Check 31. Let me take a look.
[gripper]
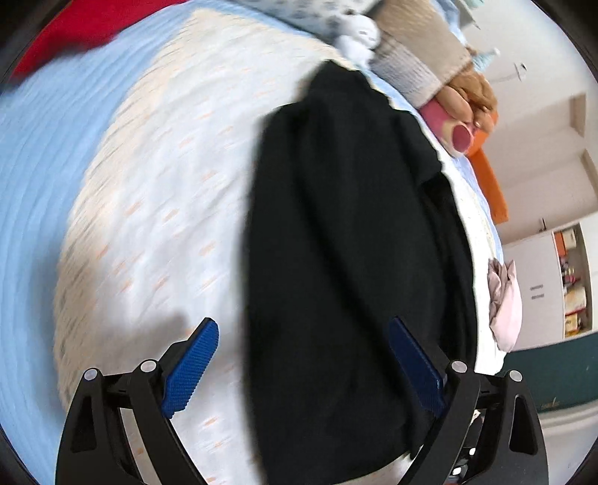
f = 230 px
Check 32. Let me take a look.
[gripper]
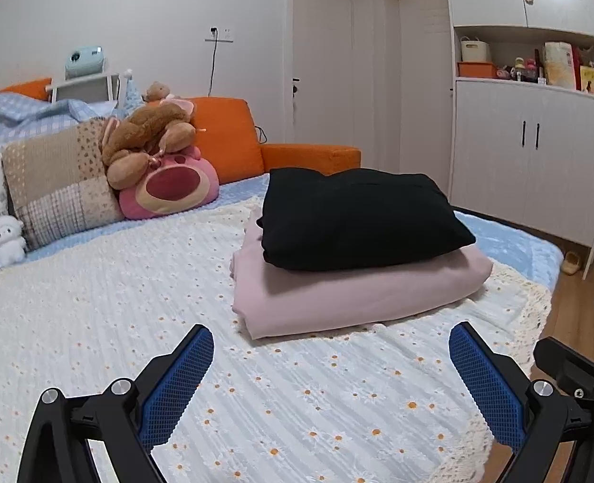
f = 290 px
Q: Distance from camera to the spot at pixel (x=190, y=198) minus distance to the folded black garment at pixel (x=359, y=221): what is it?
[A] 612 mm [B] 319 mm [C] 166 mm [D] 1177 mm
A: A
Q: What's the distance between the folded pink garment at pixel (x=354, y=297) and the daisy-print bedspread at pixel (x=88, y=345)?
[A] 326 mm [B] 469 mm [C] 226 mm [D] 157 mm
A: A
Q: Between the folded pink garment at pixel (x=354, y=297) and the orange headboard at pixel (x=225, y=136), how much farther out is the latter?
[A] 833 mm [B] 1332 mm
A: A
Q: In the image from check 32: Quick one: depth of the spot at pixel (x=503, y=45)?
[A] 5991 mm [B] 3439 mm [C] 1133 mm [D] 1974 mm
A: C
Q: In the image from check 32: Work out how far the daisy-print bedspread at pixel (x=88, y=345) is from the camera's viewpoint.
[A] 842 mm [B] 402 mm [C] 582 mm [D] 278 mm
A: D
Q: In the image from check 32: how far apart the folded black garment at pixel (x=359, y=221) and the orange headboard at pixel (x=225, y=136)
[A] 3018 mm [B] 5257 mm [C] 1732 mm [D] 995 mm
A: D
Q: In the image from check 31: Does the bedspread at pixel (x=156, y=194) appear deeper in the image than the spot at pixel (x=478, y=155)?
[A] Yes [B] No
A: B
